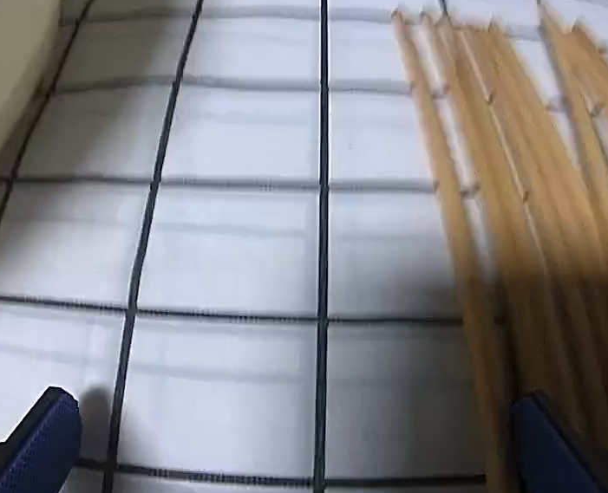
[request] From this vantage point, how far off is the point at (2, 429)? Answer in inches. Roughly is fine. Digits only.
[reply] 4
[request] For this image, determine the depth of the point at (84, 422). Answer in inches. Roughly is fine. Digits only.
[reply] 4
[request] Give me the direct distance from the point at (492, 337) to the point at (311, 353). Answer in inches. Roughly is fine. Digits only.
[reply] 2
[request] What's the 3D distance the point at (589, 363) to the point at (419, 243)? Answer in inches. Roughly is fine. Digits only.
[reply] 2
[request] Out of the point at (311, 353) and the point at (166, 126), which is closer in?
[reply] point at (311, 353)
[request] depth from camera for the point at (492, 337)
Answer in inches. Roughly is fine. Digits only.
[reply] 5
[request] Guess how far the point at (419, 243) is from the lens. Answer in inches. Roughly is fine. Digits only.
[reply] 5
